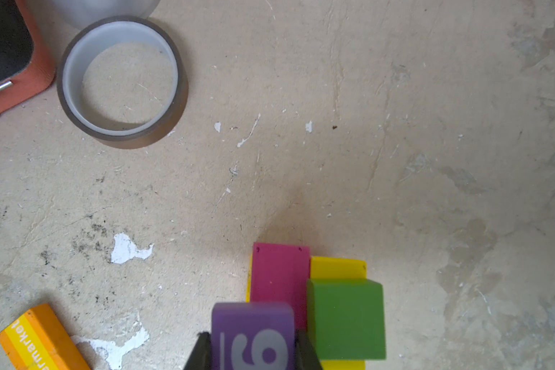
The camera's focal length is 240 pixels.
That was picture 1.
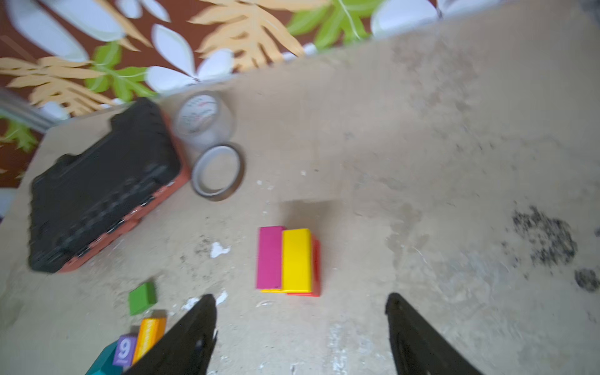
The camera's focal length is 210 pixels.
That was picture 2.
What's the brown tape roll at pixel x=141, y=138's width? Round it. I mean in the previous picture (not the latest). Approx. 4in.
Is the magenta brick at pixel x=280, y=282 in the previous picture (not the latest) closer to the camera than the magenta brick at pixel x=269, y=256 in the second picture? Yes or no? Yes.
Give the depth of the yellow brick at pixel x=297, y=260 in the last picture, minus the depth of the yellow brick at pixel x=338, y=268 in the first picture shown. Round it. 4in.
